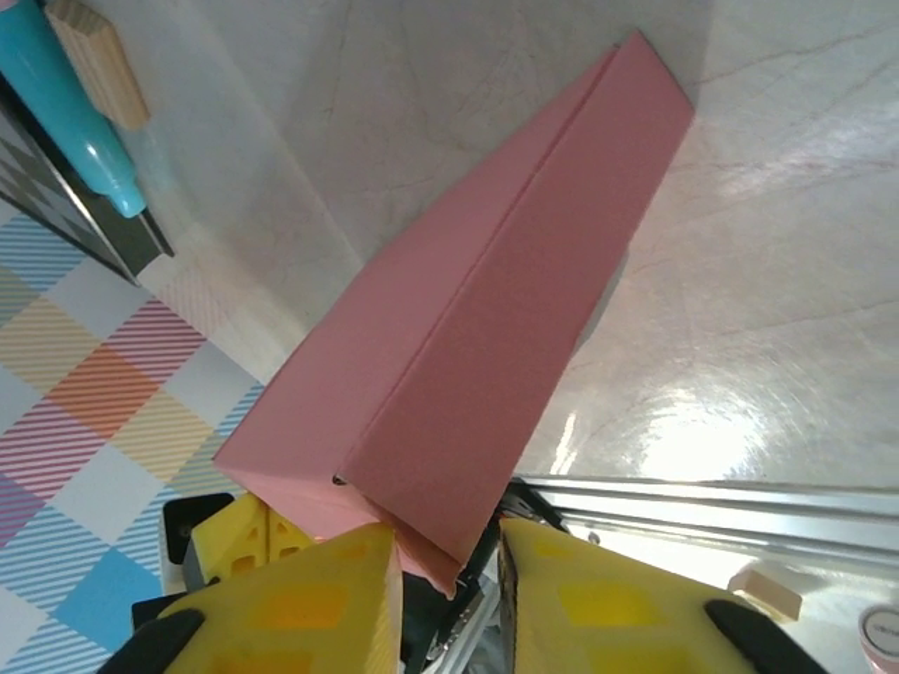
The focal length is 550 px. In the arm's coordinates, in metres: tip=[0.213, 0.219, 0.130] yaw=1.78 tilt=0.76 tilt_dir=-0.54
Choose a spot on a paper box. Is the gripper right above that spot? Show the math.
Paper box: pixel (476, 323)
Going straight down, the gripper lands at: (466, 522)
Gap right in the picture ≈ -0.016 m
Gap up in the picture ≈ 0.013 m
Picture right, in the arm's axes = (cos(yaw), sin(yaw)) = (cos(1.78), sin(1.78)) = (-0.208, 0.978)
Picture up, in the arm's axes = (-sin(yaw), cos(yaw)) = (-0.978, -0.208)
Move = gap right × picture right + gap up × picture up = -0.016 × (-0.208, 0.978) + 0.013 × (-0.978, -0.208) = (-0.009, -0.018) m
Goal = tip + move = (0.213, 0.219) + (-0.009, -0.018) = (0.204, 0.201) m
Distance to move = √((-0.009)² + (-0.018)²) = 0.02012 m
Lined up (within 0.02 m)? 0.02012 ≥ 0.02, so no
